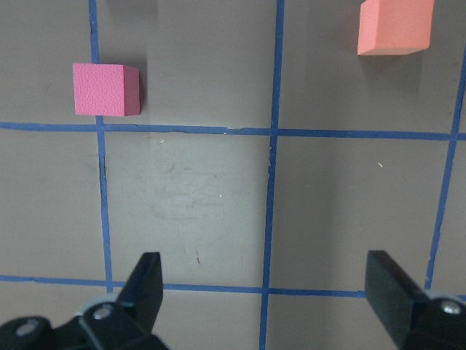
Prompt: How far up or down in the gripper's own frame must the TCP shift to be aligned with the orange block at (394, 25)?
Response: Up 15 cm.

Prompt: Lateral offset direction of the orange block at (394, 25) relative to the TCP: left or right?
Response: Right.

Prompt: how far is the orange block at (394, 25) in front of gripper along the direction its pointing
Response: About 25 cm.

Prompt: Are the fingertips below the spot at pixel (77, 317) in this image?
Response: No.

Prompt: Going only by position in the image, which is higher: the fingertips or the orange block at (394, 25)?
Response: The orange block at (394, 25).

